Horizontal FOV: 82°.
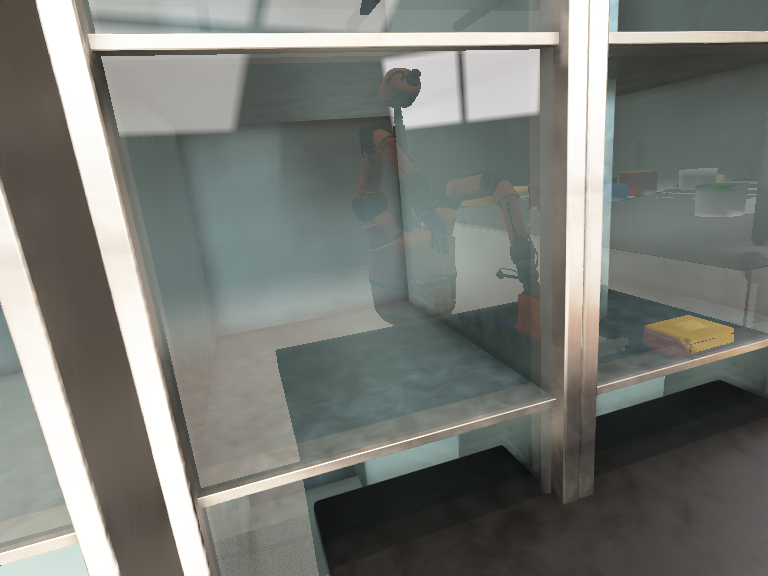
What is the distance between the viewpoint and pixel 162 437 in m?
0.48

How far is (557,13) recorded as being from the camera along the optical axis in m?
0.54

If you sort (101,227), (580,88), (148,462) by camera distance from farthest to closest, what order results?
(148,462), (580,88), (101,227)

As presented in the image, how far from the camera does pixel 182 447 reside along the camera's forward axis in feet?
1.63

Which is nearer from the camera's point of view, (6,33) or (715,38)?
(6,33)

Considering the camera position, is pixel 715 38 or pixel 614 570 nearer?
pixel 614 570

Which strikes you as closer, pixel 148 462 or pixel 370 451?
pixel 370 451

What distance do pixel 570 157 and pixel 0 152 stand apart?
606 mm

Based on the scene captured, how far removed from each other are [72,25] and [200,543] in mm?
546

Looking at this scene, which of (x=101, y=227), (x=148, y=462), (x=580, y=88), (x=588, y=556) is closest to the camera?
(x=101, y=227)

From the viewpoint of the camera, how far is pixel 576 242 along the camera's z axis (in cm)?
59.7

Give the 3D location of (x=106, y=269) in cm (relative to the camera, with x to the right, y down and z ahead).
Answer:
(-26.8, -1.8, 43.0)

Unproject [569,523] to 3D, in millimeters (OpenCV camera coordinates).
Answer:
(276, 350, 662)

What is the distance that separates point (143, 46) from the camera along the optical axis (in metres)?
0.42

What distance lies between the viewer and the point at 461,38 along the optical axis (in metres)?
0.51

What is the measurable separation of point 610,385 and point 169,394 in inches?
24.82

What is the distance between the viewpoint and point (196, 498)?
0.53 m

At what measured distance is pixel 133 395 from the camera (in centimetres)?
66.1

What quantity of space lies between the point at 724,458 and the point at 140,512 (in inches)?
36.63

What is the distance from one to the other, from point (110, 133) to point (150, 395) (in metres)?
0.26

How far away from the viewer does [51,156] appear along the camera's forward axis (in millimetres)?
511

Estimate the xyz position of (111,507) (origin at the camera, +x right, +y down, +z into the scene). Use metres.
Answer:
(-0.311, 0.251, 0.508)

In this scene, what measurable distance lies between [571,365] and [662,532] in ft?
0.88
